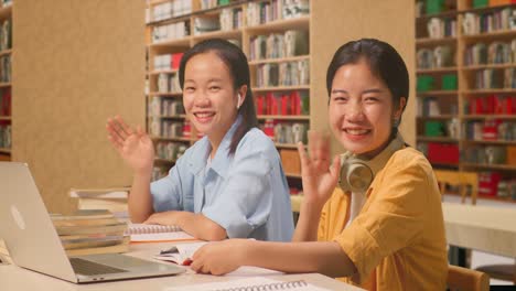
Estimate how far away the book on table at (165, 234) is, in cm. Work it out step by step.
Opposite edges: (129, 237), (194, 237)
True span ≈ 19.5 cm
Apparent span = 194 - 129 = 65 px
Focal length ≈ 730 px
Distance from the camera = focal length · true span / apparent span = 730 · 19.5 / 65 = 219.0 cm
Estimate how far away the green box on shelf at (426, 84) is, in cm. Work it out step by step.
Opposite edges: (416, 83), (433, 83)
True span ≈ 24.6 cm
Apparent span = 433 - 416 = 17 px
Distance from the camera = focal length · true span / apparent span = 730 · 24.6 / 17 = 1056.4 cm
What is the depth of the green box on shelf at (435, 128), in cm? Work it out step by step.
Opposite edges: (424, 128), (444, 128)
True span ≈ 29.7 cm
Apparent span = 444 - 424 = 20 px
Distance from the camera = focal length · true span / apparent span = 730 · 29.7 / 20 = 1084.0 cm
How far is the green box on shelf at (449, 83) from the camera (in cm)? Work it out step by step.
Opposite edges: (449, 73), (449, 90)
True span ≈ 23.0 cm
Apparent span = 90 - 73 = 17 px
Distance from the camera = focal length · true span / apparent span = 730 · 23.0 / 17 = 987.6 cm
